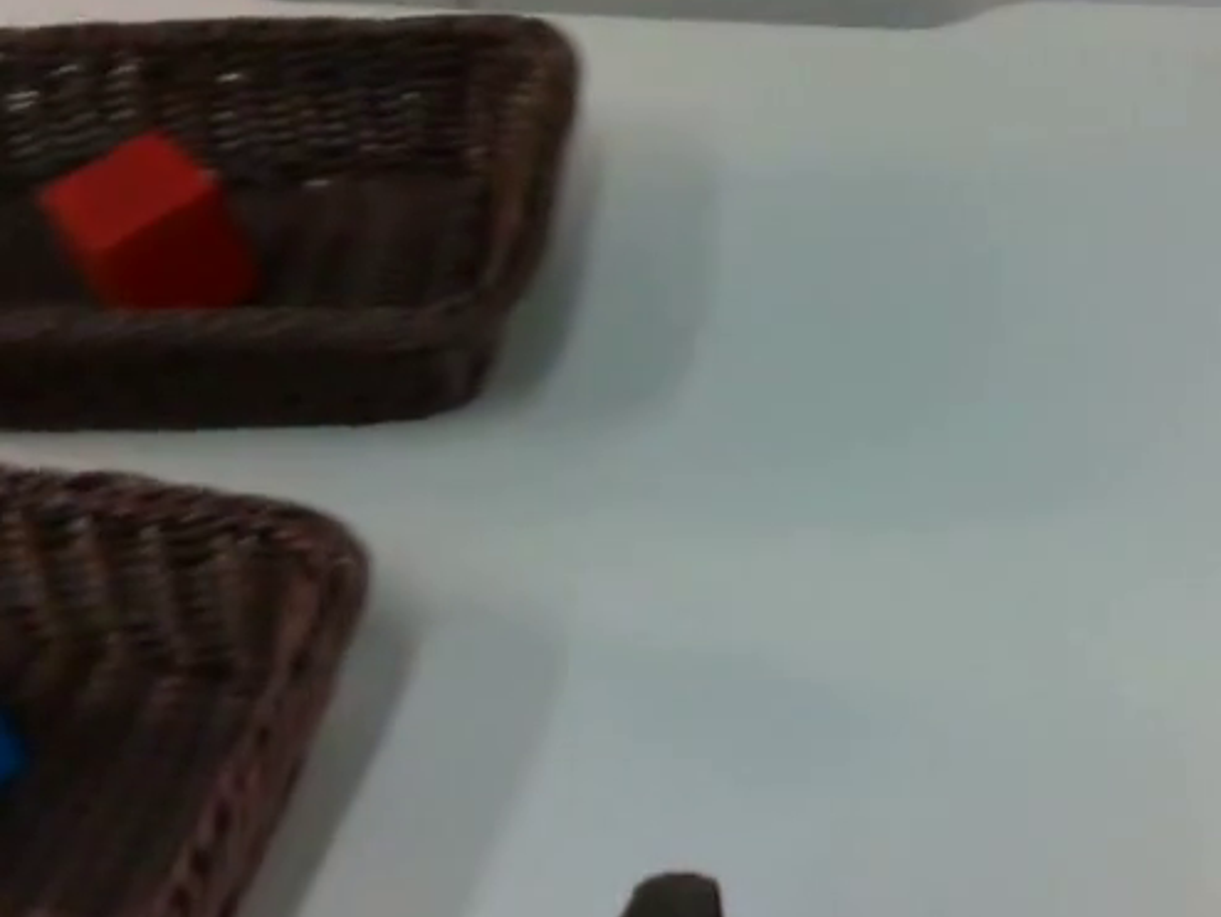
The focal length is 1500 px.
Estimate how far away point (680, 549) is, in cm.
51.9
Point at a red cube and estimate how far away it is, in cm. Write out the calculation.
Location: (152, 236)
Opposite edges: (83, 275), (223, 201)
Size in pixels = √((223 − 83)² + (275 − 201)²) = 158 px
Physical size ≈ 5.7 cm
Depth = focal length × physical size / size in pixels = 1500 × 5.7 / 158 = 54.1 cm
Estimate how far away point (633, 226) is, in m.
0.64
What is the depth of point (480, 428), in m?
0.56
